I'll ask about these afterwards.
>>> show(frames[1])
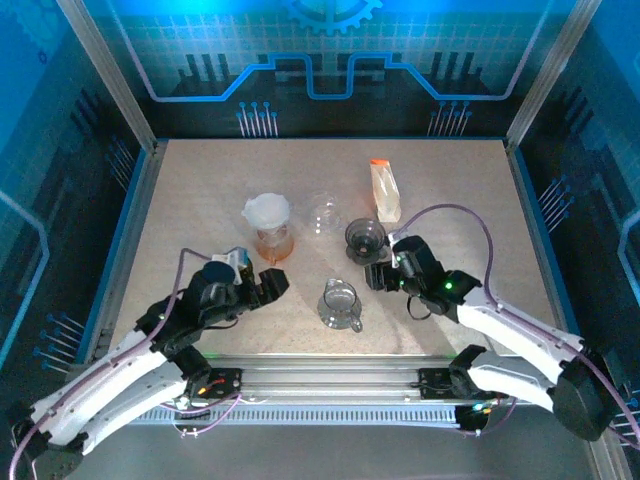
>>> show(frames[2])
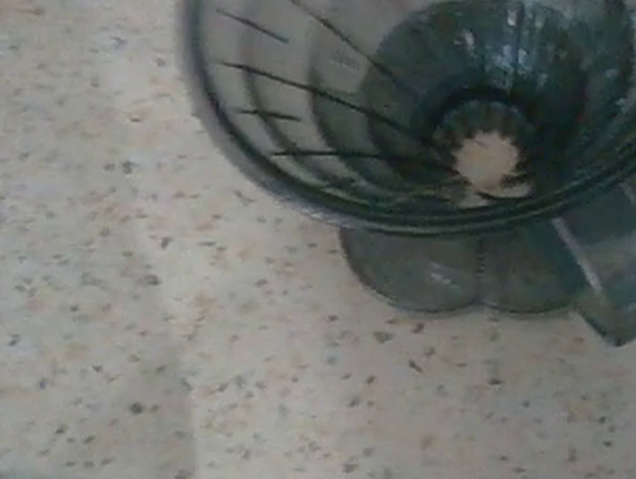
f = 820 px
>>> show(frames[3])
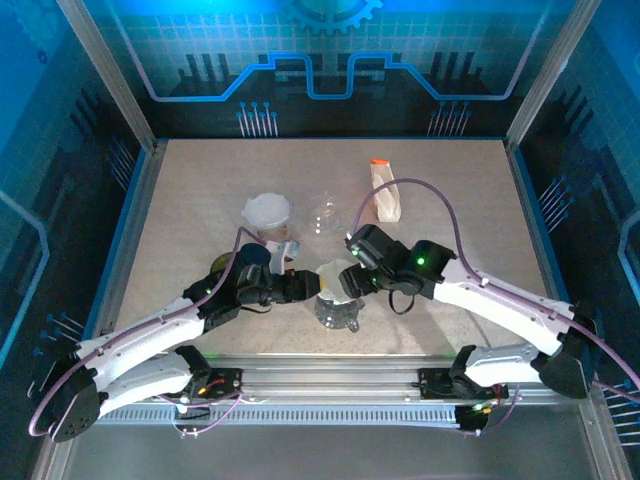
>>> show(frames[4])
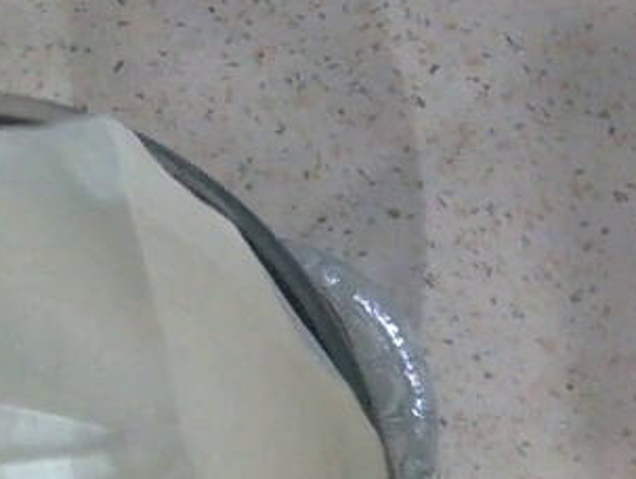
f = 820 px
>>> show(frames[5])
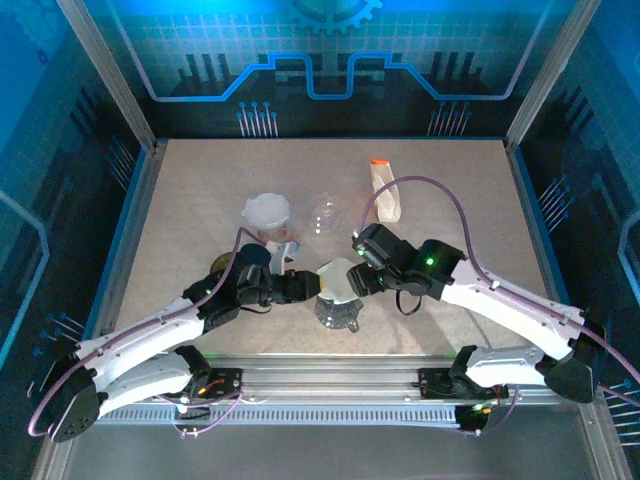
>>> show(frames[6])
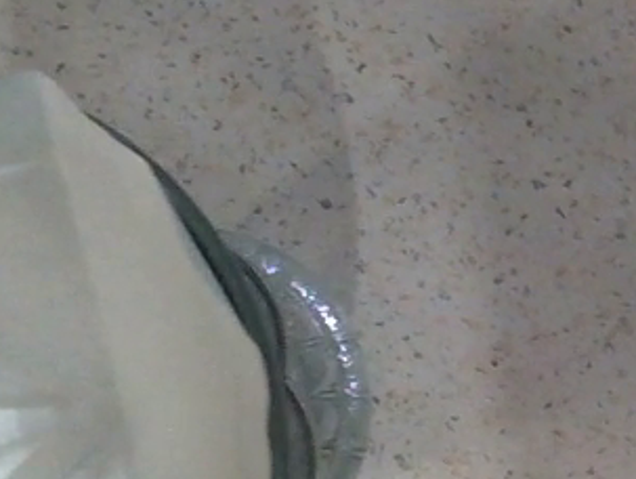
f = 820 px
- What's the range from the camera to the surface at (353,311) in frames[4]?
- That's 10.2 inches.
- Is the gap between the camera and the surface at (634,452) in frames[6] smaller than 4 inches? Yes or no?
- no
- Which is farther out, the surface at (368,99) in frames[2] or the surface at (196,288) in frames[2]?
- It's the surface at (196,288) in frames[2].
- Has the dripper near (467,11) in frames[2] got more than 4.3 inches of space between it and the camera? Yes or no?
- yes
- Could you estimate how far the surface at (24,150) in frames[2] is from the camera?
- 10.7 inches from the camera.
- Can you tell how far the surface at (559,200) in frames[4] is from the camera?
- It's about 10.0 inches away.
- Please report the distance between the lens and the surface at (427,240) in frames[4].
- Its depth is about 10.2 inches.
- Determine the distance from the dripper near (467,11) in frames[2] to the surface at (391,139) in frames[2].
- approx 1.4 inches
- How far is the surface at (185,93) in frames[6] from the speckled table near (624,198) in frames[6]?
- Somewhere around 6.0 inches.
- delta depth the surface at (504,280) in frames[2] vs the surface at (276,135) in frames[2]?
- By about 1.5 inches.
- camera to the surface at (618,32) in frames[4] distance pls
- Close to 10.1 inches.
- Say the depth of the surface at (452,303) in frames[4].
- Depth: 10.0 inches.
